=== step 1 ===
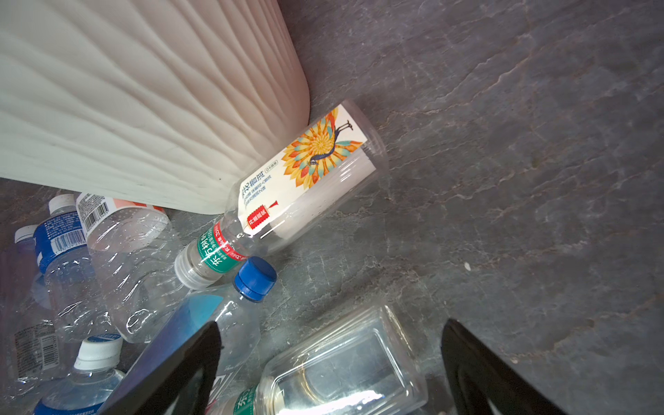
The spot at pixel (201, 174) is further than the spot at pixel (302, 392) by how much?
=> 1.2 inches
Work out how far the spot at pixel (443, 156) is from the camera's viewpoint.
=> 8.4 inches
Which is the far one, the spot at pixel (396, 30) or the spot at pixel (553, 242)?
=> The spot at pixel (396, 30)
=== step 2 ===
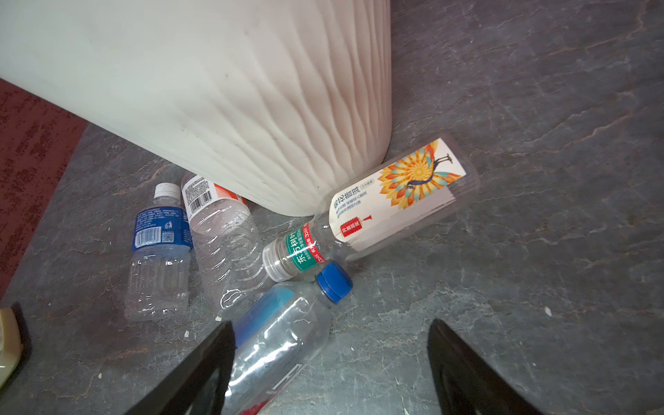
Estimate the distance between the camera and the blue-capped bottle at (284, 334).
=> 7.4 inches
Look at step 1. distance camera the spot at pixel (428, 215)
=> 8.1 inches
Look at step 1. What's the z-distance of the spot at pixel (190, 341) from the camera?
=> 3.2 inches
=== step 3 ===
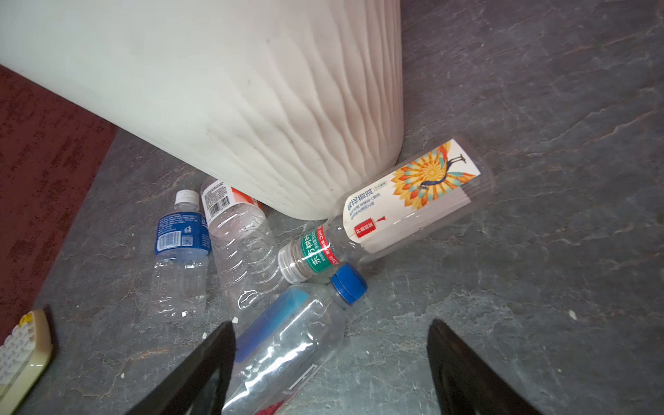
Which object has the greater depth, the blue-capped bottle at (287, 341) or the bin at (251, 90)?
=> The blue-capped bottle
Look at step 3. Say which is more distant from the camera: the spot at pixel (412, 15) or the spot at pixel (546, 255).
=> The spot at pixel (412, 15)
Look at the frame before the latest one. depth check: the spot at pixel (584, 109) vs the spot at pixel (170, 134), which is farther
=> The spot at pixel (584, 109)
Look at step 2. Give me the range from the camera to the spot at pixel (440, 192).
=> 7.3 inches
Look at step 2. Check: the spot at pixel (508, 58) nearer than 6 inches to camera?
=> Nope
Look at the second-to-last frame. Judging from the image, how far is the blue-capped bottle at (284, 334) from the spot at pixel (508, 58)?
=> 14.3 inches
